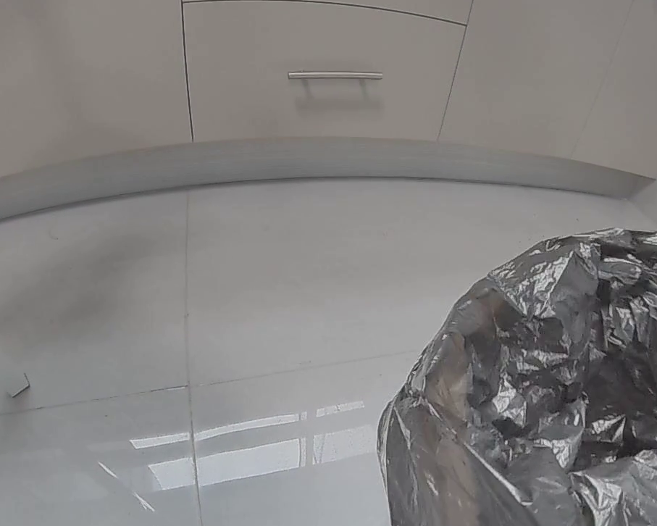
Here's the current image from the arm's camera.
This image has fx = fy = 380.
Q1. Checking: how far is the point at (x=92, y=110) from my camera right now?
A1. about 0.537 meters

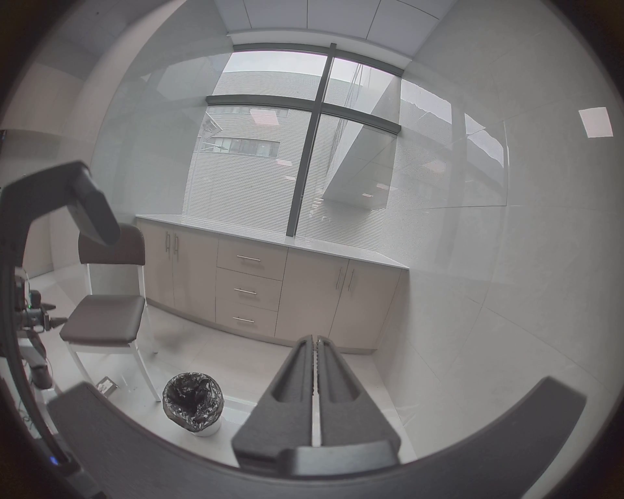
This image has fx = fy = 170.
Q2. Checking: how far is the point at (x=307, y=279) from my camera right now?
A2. about 1.027 meters

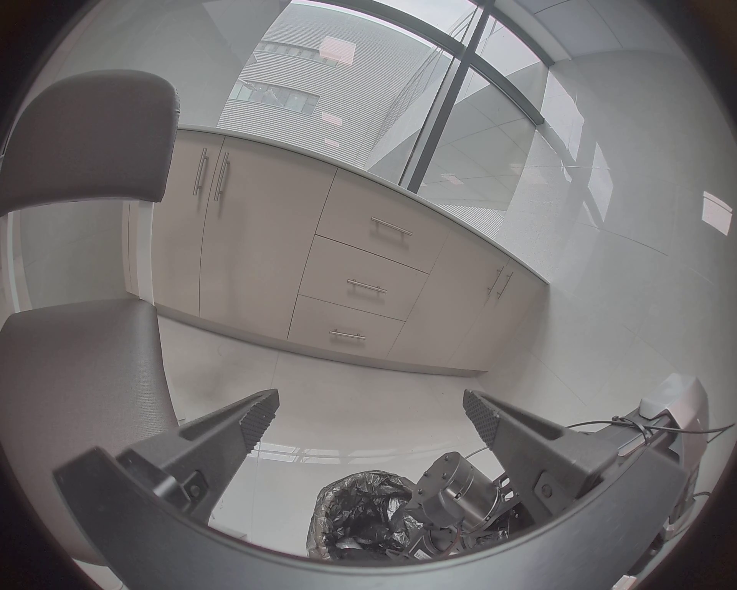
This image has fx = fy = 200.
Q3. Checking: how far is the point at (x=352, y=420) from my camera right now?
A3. about 0.674 meters

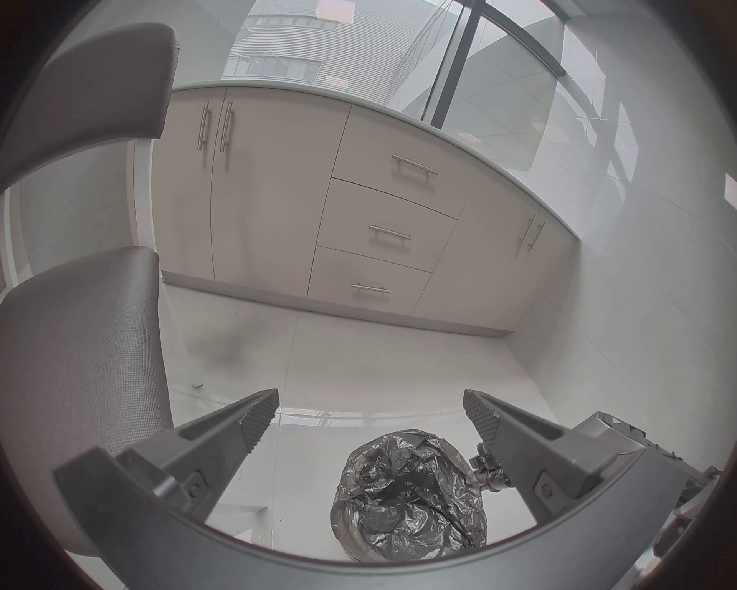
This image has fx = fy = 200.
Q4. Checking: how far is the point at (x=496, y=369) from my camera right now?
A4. about 0.903 meters

